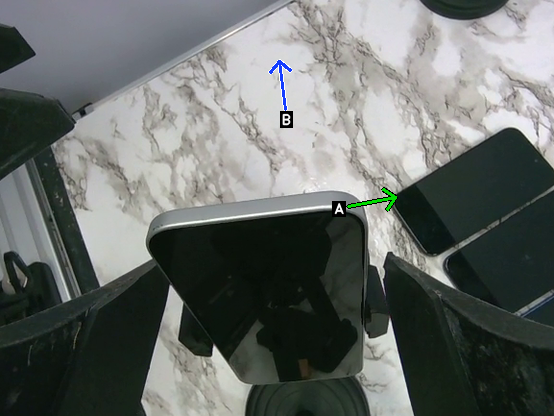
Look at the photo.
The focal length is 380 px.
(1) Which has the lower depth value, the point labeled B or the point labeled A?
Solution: the point labeled A
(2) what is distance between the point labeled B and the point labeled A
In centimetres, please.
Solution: 20.7 cm
